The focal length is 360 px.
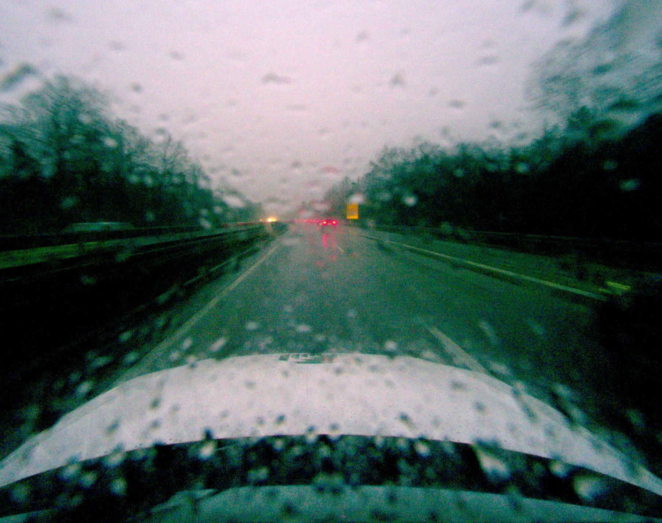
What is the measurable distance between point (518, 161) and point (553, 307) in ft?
87.3

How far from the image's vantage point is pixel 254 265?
39.0 ft

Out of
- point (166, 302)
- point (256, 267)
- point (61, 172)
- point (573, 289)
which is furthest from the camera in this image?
point (61, 172)

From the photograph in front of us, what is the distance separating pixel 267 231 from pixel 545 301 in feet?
103

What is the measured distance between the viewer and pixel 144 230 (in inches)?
319

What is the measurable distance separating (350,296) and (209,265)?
219 inches

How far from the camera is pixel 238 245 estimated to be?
18672mm

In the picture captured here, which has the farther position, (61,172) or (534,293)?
(61,172)

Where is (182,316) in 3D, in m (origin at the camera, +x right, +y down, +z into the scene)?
(-2.42, 0.87, 5.75)

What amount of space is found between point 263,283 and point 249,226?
54.6 feet

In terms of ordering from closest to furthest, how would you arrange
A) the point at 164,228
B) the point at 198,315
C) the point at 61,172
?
the point at 198,315 → the point at 164,228 → the point at 61,172

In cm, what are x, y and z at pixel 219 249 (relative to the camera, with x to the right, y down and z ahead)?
(-526, -56, 1630)

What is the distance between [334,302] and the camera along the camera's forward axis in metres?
6.72

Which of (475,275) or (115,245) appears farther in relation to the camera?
(475,275)

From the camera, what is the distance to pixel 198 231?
12.6 meters

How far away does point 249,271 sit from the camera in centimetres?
1053

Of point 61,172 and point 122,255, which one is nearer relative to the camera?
point 122,255

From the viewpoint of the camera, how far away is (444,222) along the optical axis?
26355 millimetres

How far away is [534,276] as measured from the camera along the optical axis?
944 centimetres

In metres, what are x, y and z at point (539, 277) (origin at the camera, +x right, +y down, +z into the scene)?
(4.99, 0.33, 9.19)

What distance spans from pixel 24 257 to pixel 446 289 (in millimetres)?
7371

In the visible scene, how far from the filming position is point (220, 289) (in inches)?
301

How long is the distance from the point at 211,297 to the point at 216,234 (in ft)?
29.0
